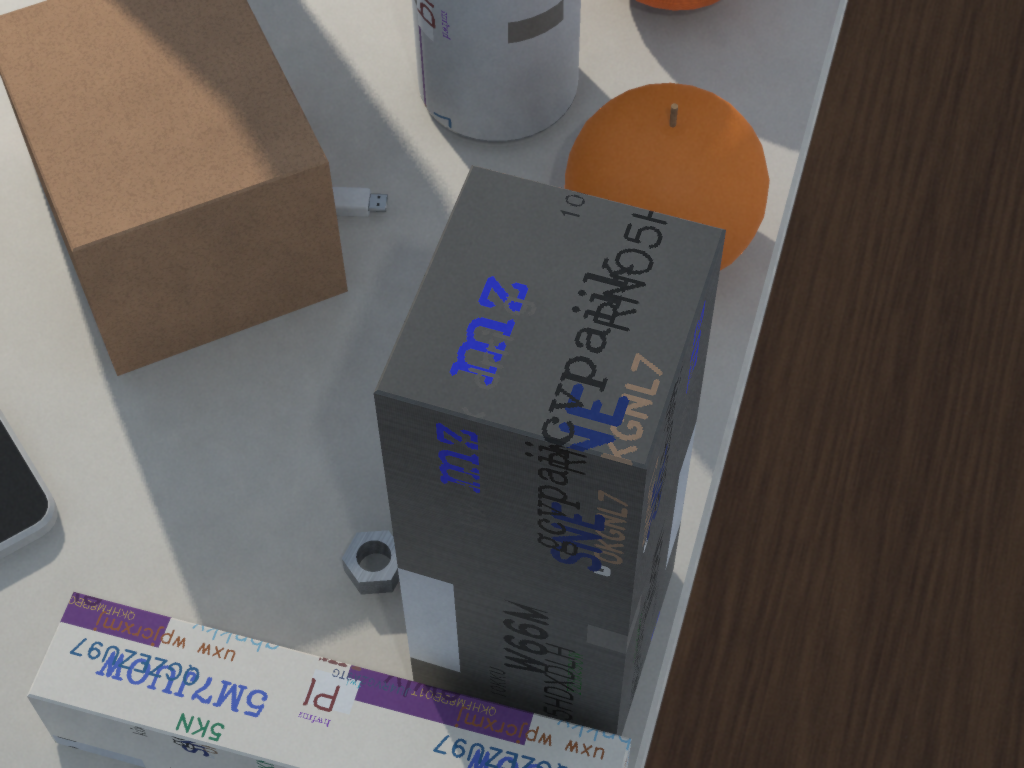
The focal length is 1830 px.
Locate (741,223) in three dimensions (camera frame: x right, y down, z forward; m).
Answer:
(0.083, -0.058, 0.663)

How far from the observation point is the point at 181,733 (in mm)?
567

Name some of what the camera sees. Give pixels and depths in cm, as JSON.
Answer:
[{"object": "box", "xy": [545, 442], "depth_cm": 43.9}]

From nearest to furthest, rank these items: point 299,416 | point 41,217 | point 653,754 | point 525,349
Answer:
point 525,349 → point 299,416 → point 41,217 → point 653,754

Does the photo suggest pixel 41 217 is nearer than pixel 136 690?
No

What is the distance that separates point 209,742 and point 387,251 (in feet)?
0.740

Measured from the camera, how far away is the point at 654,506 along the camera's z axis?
0.486m

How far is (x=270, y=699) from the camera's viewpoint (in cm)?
57.2

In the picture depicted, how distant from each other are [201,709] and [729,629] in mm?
1002

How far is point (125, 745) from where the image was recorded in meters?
0.589

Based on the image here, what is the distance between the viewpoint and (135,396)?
26.80 inches

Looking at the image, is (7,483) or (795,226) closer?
(7,483)

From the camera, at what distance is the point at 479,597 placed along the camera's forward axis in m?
0.528

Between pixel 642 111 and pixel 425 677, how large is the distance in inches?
8.62

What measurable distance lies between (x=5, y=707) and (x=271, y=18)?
12.54 inches

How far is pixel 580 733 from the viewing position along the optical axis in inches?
22.27

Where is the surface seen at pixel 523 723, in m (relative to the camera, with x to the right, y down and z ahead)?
(0.004, 0.105, 0.567)

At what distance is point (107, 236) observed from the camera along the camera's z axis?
2.031ft
